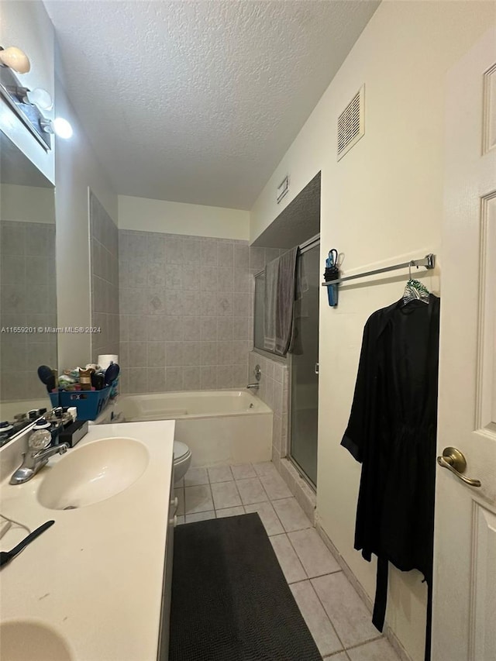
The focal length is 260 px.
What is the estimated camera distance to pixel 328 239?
150 centimetres

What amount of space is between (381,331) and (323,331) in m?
0.54

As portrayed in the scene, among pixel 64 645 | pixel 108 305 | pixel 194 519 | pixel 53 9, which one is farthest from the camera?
pixel 108 305

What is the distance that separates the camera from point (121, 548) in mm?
585

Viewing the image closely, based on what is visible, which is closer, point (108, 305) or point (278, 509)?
point (278, 509)

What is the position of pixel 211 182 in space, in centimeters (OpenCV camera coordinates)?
(-35, -140, 250)

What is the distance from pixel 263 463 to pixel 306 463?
58cm

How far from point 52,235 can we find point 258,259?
226 centimetres

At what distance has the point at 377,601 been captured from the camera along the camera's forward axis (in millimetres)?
1035

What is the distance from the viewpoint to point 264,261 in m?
3.26

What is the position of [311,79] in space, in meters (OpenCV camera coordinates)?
(0.34, -1.35, 1.42)

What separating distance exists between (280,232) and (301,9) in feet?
5.24

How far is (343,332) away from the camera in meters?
1.35

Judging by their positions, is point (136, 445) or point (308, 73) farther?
point (308, 73)

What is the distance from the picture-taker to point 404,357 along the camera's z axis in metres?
0.96

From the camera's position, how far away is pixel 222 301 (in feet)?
10.2

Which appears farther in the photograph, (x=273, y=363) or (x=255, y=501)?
(x=273, y=363)

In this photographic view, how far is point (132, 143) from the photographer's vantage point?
6.43 feet

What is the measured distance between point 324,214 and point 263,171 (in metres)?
1.11

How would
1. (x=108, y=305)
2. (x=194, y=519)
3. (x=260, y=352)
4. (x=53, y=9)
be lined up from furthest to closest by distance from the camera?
(x=260, y=352) → (x=108, y=305) → (x=194, y=519) → (x=53, y=9)

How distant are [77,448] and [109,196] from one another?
234 centimetres

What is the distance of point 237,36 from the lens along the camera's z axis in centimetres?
121

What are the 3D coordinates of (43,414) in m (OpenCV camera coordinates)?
(-0.84, 0.35, 1.09)
